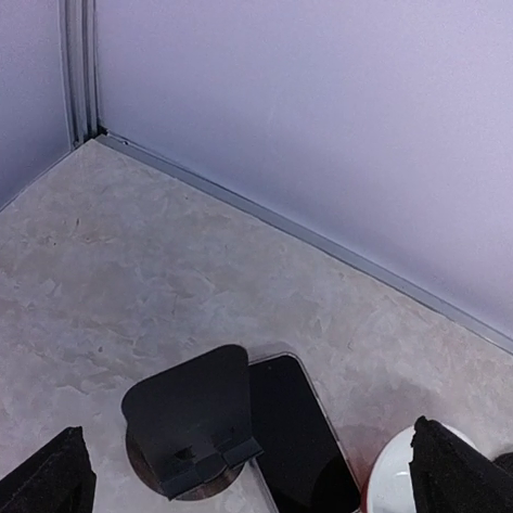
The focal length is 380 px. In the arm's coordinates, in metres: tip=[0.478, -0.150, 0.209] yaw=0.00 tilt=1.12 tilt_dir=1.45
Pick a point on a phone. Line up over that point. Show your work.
Phone: at (304, 466)
Spot straight below the gripper: (198, 484)
Gap right in the image ≈ 0.085 m
Gap up in the image ≈ 0.017 m
Image right, in the arm's axes = (cos(yaw), sin(yaw)) = (cos(0.00), sin(0.00)) = (1.000, 0.000)
Image up, in the arm's axes = (-sin(yaw), cos(yaw)) = (0.000, 1.000)
Move = gap right × image right + gap up × image up = 0.085 × (1.000, 0.000) + 0.017 × (0.000, 1.000) = (0.085, 0.017) m
New position = tip + move = (0.478, -0.150) + (0.085, 0.017) = (0.563, -0.133) m
Distance to move = √(0.085² + 0.017²) = 0.087 m
Lined up already (within 0.02 m)? 0.087 ≥ 0.02, so no
